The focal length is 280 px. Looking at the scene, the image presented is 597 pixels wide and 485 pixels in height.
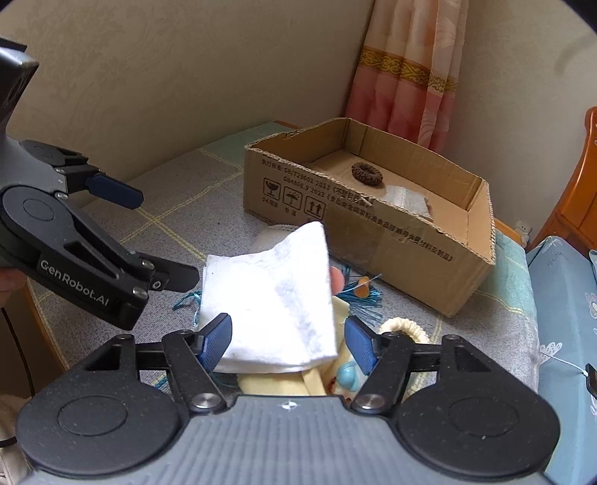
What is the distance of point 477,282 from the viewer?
0.190 m

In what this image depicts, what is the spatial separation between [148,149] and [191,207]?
0.145 metres

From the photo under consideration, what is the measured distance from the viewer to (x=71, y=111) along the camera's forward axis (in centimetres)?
21.4

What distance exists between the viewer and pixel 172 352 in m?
0.078

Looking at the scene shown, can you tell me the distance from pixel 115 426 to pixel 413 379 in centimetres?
20.6

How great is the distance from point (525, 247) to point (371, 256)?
1.194m

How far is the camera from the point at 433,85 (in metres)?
0.629

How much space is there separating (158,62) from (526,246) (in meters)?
1.412

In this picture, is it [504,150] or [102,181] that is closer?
[102,181]

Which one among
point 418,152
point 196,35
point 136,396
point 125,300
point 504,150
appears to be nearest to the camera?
point 136,396

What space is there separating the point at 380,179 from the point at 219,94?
296mm

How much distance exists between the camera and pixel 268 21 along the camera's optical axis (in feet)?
1.210

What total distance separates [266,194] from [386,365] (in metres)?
0.225

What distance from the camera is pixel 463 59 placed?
2.424 ft

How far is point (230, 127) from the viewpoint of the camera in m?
0.466

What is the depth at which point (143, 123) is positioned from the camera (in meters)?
0.316

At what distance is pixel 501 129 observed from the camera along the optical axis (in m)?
0.806

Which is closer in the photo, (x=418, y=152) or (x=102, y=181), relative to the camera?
(x=102, y=181)

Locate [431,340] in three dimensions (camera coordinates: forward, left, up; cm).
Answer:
(21.4, -12.5, -7.4)

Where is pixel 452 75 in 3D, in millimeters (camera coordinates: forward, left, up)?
(643, -530, 589)

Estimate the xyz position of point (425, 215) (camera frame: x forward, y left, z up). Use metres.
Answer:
(0.291, -0.157, 0.048)

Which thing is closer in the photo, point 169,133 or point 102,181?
point 102,181

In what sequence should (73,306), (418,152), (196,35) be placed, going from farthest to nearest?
(418,152) > (196,35) > (73,306)
